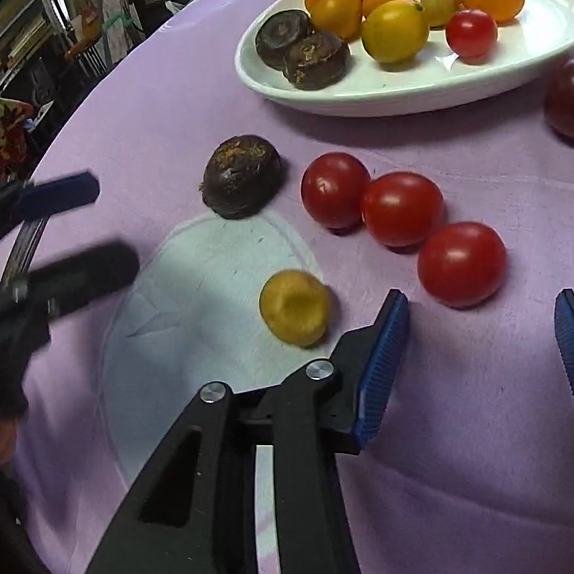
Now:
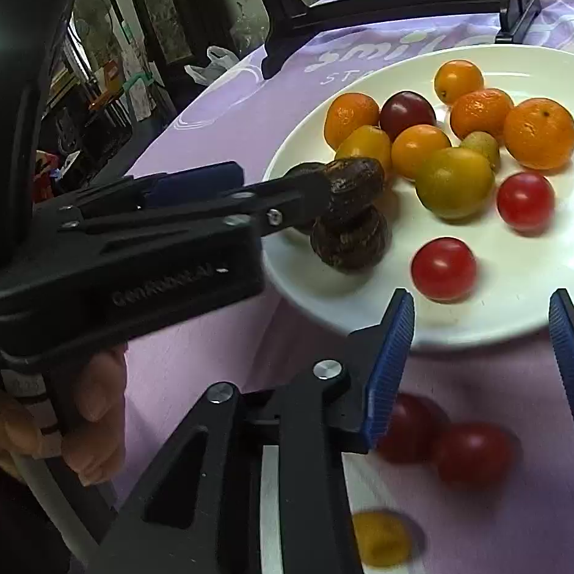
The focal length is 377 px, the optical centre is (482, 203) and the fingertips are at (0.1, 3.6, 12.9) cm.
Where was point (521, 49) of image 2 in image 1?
out of view
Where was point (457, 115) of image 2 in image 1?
out of view
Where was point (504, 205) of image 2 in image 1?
[451, 32]
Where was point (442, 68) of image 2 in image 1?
out of view
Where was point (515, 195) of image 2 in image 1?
[461, 24]
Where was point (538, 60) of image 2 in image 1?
out of view
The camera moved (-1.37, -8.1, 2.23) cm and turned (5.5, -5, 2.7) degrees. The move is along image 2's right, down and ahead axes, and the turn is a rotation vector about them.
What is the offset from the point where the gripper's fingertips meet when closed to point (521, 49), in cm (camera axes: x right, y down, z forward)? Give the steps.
In image 1: out of view, so can't triangulate
Depth ≈ 29.0 cm
Right of the camera ≈ 3.2 cm
Down from the camera ≈ -12.6 cm
From the fingertips = (right, down, depth) - fingertips = (3.2, -12.6, 29.0) - (0.1, 3.6, 12.9) = (3.1, -16.2, 16.1) cm
Is that point where the fingertips would close? no
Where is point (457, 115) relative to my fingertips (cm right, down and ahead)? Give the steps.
In image 1: out of view, so can't triangulate
Depth ≈ 23.6 cm
Right of the camera = (x - centre x) × depth / focal length = (457 - 482) × 23.6 / 377 = -1.6 cm
Down from the camera = (y - centre y) × depth / focal length = (115 - 203) × 23.6 / 377 = -5.5 cm
From the fingertips = (right, down, depth) - fingertips = (-1.6, -5.5, 23.6) - (0.1, 3.6, 12.9) = (-1.7, -9.1, 10.7) cm
Is that point where the fingertips would close? no
